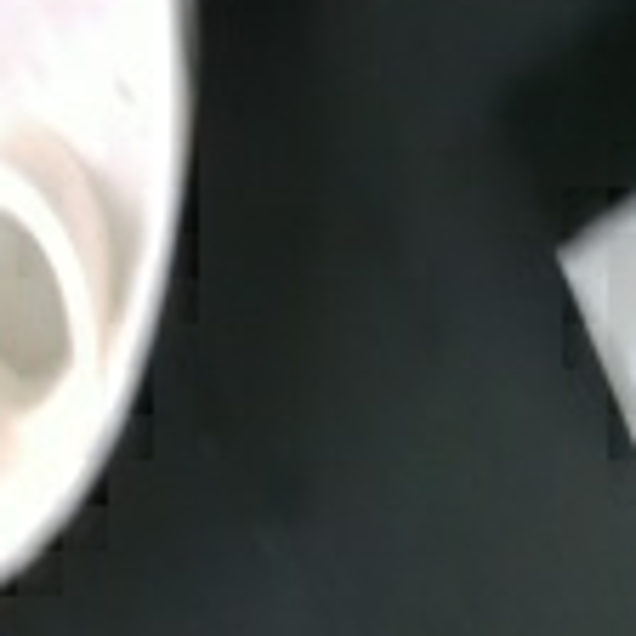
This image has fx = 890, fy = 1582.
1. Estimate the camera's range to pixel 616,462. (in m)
0.181m, roughly.
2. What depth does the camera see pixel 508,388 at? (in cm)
About 17.8cm from the camera.
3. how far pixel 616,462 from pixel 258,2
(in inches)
roughly 3.4in
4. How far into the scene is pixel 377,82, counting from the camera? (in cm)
The camera is 16.8cm from pixel 377,82.
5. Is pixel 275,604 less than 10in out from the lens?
yes
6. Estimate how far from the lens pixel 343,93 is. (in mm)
It's about 168mm away.
